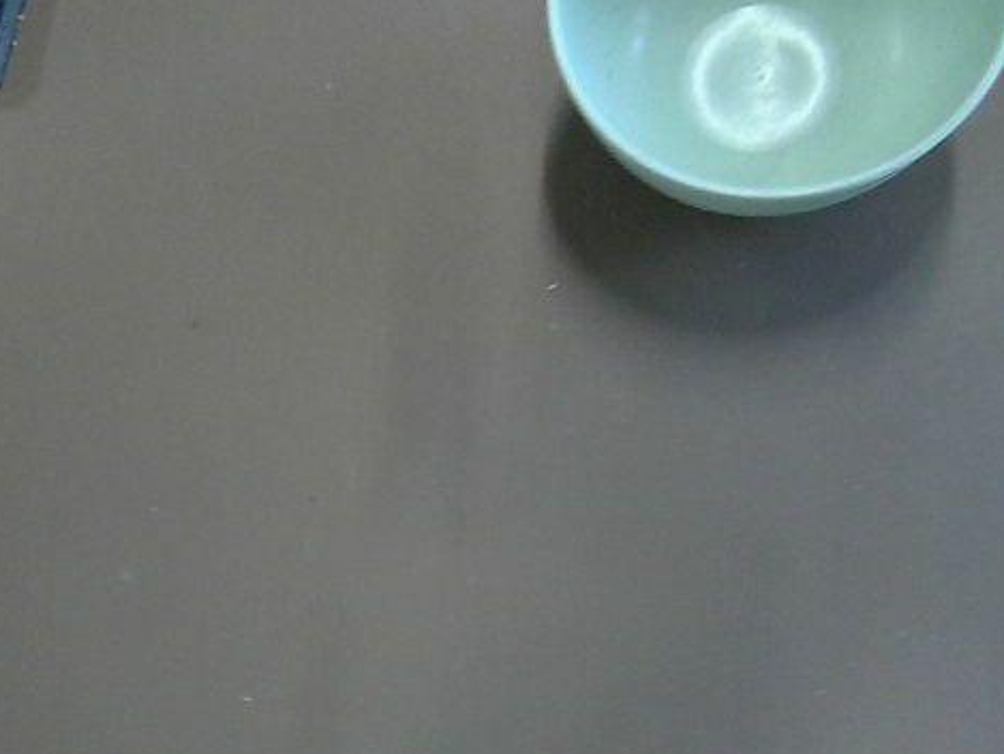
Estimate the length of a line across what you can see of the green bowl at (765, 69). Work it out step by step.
Actual size ≈ 12.4 cm
Edges: (561, 69), (1000, 69)
Size in the image = 1000 − 561 = 439 px
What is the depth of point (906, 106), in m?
0.32
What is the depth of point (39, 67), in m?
0.39
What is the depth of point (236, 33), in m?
0.38
